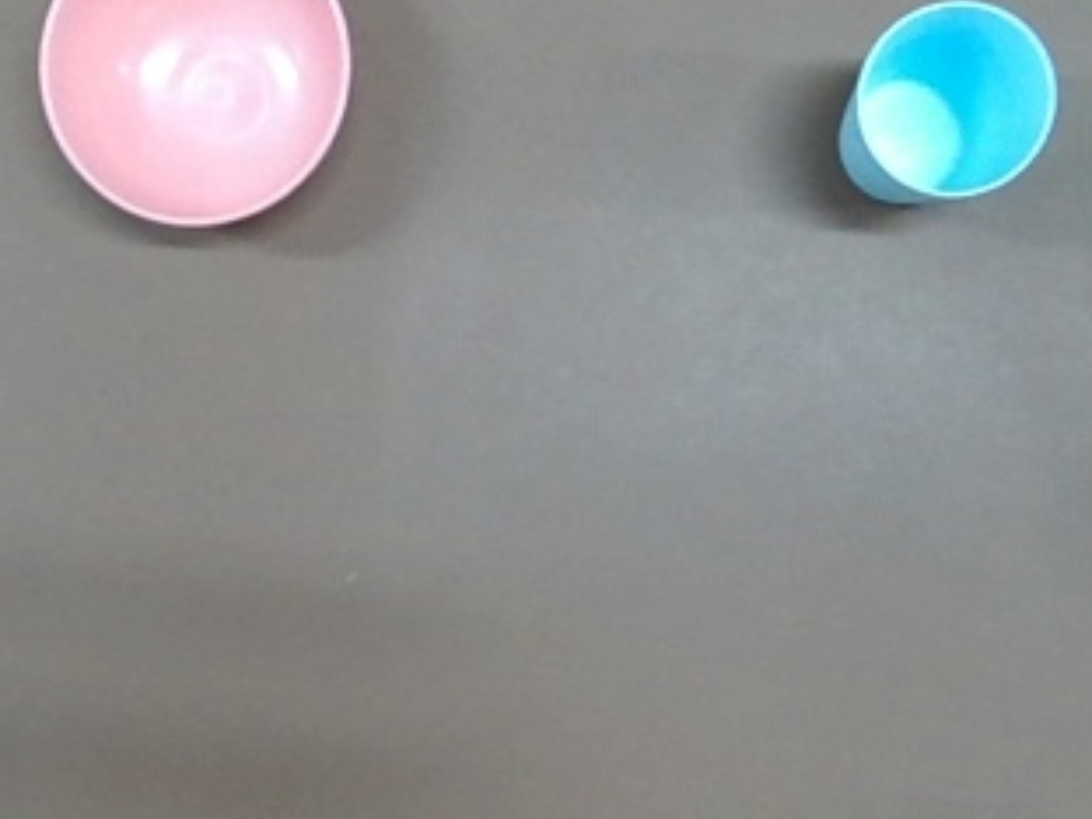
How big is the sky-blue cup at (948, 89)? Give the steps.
Actual span ≈ 8.4 cm
Edges: (948, 1), (948, 197)
Apparent span = 197 - 1 = 196 px
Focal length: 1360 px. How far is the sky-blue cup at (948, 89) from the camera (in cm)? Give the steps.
Depth = focal length * actual span / apparent span = 1360 * 8.4 / 196 = 58.3 cm
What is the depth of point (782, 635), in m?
0.623
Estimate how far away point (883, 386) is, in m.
0.611
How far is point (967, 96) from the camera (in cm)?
57.9
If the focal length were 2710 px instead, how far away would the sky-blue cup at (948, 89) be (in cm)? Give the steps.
Depth = focal length * actual span / apparent span = 2710 * 8.4 / 196 = 116.1 cm
